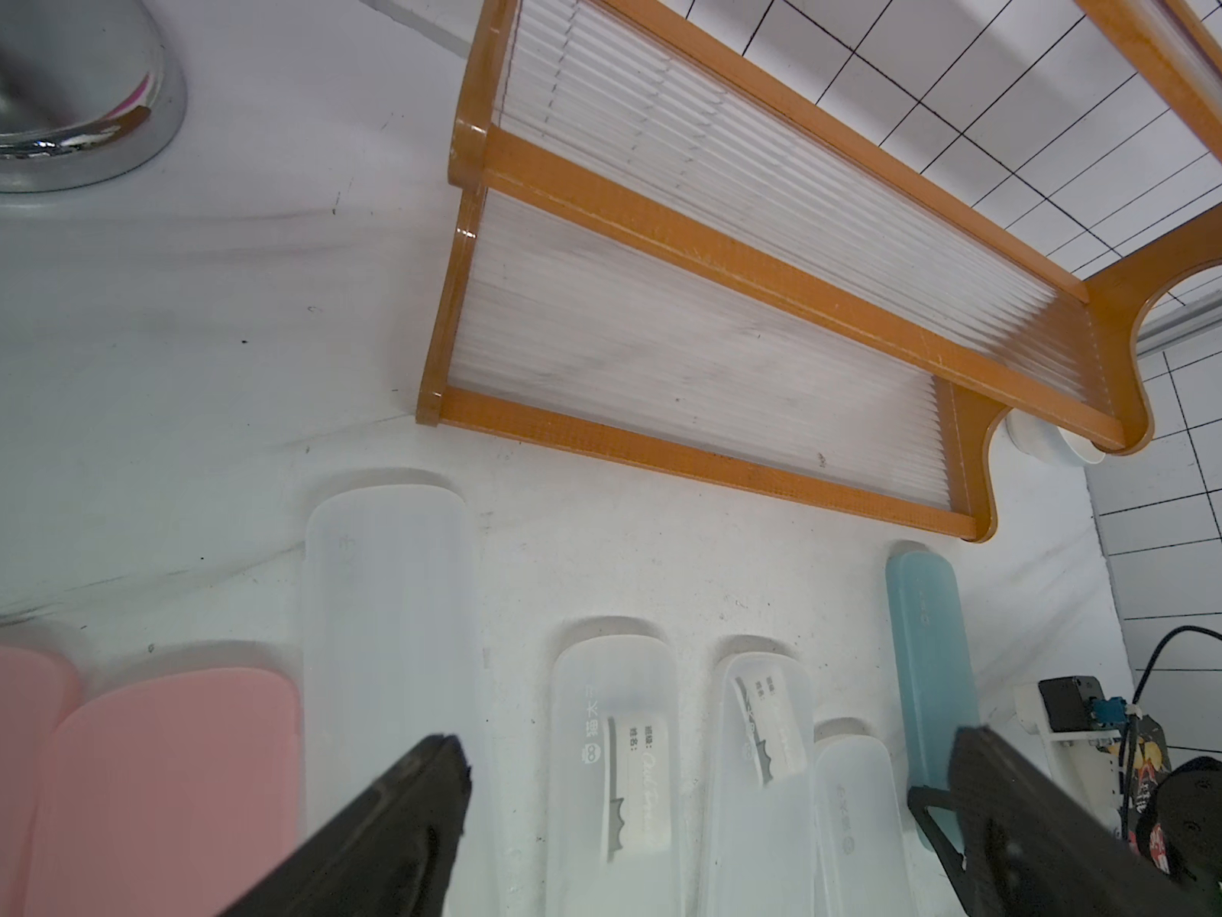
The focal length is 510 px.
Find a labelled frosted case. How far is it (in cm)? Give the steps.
Pixel: (615, 835)
Edges: (549, 776), (677, 776)
Apparent size = 677 - 549 = 128 px
Physical size: about 7.6 cm
Depth = focal length * physical size / apparent size = 510 * 7.6 / 128 = 30.3 cm
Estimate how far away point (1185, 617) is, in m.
0.61
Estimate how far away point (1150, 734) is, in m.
0.54
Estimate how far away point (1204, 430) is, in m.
0.62
